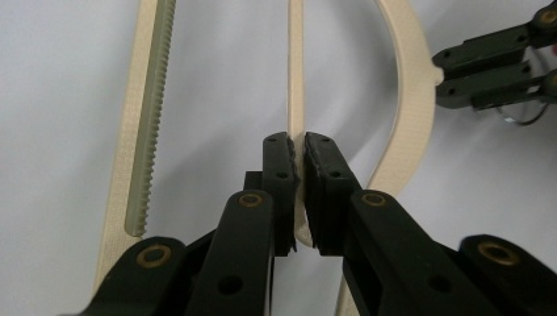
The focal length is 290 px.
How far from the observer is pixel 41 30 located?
12.3 cm

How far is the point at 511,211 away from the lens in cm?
17.0

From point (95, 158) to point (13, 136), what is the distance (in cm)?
3.2

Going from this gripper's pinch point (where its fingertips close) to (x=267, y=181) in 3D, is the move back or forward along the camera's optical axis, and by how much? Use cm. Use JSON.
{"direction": "back", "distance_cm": 3.6}

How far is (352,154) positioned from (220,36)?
90 millimetres

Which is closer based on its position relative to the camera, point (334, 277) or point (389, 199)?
point (389, 199)

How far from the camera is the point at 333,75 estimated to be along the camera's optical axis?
15.2 centimetres

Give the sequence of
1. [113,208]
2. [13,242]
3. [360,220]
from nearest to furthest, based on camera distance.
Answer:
[360,220] < [113,208] < [13,242]

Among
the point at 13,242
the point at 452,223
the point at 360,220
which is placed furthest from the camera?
the point at 452,223

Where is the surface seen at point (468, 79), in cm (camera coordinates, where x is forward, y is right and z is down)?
(13.2, 8.9, -3.7)

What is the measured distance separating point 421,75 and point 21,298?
0.18m

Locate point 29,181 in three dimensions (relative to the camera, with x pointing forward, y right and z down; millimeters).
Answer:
(117, -103, 9)

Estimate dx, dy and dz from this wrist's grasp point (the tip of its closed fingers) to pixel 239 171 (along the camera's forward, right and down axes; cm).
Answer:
(2.5, -2.8, 0.5)

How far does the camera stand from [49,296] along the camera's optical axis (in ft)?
0.37

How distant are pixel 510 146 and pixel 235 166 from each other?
168mm

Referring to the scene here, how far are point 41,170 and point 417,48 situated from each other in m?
0.17

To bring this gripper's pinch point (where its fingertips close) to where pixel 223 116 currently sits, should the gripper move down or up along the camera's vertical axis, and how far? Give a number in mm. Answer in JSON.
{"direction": "up", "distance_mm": 22}

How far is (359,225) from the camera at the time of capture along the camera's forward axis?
6.5 cm

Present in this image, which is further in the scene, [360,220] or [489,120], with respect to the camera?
[489,120]

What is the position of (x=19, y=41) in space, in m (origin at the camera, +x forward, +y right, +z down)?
(0.121, -0.111, -0.050)

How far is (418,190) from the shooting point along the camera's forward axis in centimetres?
15.7

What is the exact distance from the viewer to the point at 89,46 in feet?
0.42

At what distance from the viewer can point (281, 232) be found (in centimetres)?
7.8

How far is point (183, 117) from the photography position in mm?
133

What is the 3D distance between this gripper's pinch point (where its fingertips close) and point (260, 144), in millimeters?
35

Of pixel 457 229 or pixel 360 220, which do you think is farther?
pixel 457 229
